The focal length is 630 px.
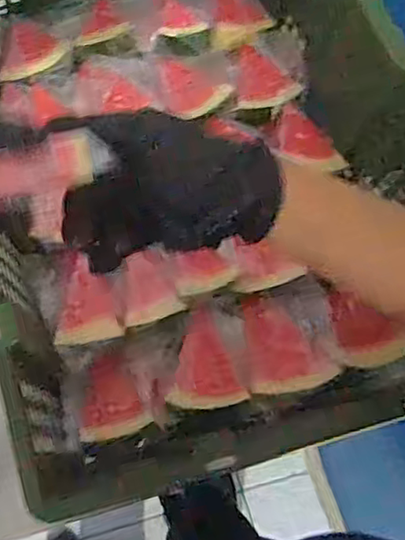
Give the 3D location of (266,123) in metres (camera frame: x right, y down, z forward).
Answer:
(0.062, -0.148, 0.630)

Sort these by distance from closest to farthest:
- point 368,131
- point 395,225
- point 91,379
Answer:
point 395,225 → point 91,379 → point 368,131

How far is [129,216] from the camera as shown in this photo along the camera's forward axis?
13.56 inches

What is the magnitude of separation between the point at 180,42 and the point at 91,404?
38.4 cm

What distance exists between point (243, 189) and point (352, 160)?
302mm

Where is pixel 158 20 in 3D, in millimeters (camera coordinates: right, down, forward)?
(-46, -269, 648)

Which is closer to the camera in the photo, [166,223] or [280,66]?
[166,223]

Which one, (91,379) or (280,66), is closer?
(91,379)

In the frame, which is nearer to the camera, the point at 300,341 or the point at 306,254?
the point at 306,254

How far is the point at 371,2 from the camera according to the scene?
1.733ft

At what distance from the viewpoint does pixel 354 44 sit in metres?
0.562

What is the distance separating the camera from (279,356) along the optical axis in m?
0.556

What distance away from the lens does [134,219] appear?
34.6cm

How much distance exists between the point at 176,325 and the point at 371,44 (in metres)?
0.293

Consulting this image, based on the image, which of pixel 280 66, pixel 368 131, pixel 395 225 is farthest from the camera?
pixel 280 66

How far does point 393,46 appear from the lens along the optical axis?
524 millimetres

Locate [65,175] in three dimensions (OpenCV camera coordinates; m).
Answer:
(-0.072, -0.050, 0.319)

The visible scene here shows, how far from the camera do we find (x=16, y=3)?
65.3 cm

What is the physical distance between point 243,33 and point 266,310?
12.07 inches

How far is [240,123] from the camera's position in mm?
611

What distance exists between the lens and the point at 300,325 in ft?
1.858

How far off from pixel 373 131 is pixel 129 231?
12.65 inches

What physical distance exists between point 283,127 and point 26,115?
25.9 cm
